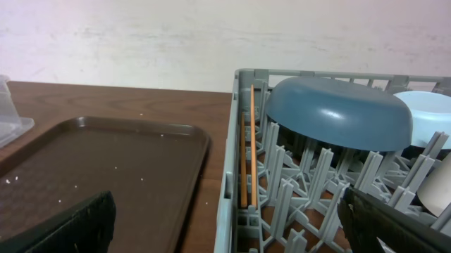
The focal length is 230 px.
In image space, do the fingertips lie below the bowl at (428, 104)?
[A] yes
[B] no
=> A
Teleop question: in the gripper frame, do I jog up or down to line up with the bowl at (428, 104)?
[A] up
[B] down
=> B
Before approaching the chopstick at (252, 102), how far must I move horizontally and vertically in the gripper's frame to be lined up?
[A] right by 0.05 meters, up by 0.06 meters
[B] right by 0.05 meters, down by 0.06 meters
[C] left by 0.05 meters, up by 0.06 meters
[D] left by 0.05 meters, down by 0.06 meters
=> B
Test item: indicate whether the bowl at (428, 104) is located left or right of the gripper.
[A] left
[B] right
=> B
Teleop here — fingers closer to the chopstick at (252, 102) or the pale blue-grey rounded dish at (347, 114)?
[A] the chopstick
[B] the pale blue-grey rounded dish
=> B
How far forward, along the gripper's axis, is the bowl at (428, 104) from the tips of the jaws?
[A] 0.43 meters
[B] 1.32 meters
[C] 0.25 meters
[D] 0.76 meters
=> C
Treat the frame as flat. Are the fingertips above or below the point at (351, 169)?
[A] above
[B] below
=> B
